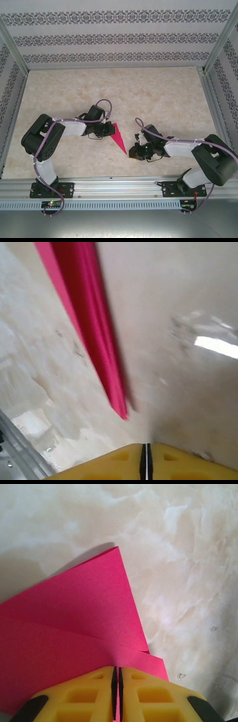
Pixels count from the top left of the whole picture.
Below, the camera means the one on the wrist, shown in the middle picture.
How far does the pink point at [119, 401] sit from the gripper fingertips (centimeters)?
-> 2.2 cm.
